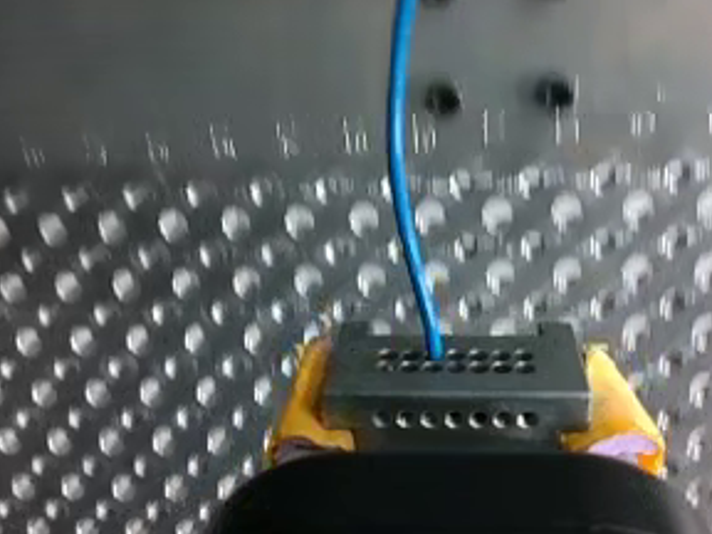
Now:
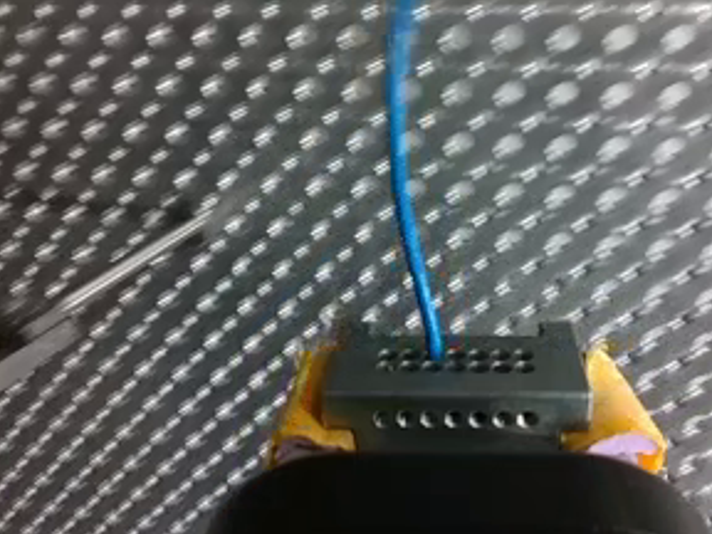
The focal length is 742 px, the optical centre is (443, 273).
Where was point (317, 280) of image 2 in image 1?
out of view
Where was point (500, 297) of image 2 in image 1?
[176, 502]
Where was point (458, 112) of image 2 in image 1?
[77, 309]
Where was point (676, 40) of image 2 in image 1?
[294, 224]
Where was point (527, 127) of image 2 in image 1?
[159, 321]
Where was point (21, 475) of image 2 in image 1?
out of view
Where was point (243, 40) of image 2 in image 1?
out of view
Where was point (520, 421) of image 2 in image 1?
moved
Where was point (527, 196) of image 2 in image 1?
[177, 394]
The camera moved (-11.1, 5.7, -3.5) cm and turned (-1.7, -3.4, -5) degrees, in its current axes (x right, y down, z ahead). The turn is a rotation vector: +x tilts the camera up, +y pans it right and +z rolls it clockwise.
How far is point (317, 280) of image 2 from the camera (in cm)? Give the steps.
In image 1: out of view, so can't triangulate
Depth ≈ 32.7 cm
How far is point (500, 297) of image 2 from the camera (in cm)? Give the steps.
In image 1: (176, 502)
Lens distortion: small
With the camera's turn undone = (176, 502) rotated by (1.7, 3.4, 5) degrees = (209, 452)
Parallax in x = 209 - 500 = -291 px
Pixels from centre = 209 - 443 = -234 px
Depth = (focal length · move right - pixels from centre · move ahead) / parallax = (742 · (-11.1) - (-234) · (-3.5)) / (-291) = (-8236.2 - 819) / (-291) = -9055.2 / (-291) = 31.1 cm
